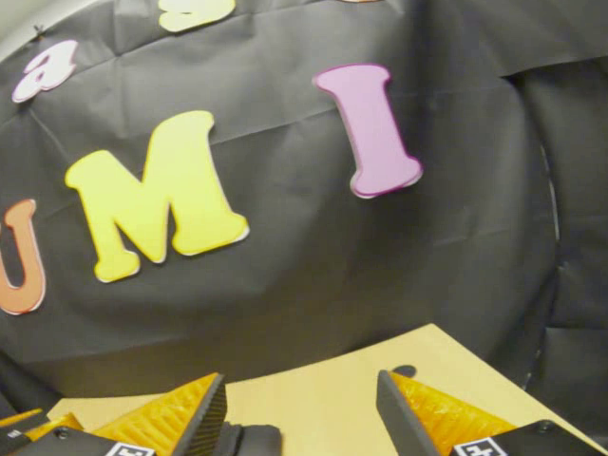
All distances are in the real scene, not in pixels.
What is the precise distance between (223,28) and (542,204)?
0.973 m

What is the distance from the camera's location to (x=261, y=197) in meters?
0.586

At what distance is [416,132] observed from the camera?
625 mm

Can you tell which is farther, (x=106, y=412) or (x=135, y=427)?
(x=106, y=412)

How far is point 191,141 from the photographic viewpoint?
1.830 ft

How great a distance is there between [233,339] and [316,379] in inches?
8.08

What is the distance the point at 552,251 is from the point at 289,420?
0.822m

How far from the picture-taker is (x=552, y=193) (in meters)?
0.631

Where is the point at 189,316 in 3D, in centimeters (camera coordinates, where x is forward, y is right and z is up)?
(59.3, -24.5, -21.1)

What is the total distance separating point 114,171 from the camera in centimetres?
54.7

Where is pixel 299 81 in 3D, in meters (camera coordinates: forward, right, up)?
(0.600, -0.008, 0.366)

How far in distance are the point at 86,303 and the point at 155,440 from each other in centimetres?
69.9

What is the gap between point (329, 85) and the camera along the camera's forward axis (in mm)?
587

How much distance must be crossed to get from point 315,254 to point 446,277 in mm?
327

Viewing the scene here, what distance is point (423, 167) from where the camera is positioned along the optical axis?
0.633 metres

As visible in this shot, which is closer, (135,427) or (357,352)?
(135,427)

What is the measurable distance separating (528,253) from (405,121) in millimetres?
512

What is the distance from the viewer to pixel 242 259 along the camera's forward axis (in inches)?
23.11

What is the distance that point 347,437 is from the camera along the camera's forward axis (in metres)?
0.366

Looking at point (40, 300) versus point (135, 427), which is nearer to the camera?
point (135, 427)

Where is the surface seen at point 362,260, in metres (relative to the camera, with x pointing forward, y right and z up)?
(0.630, 0.123, -0.077)
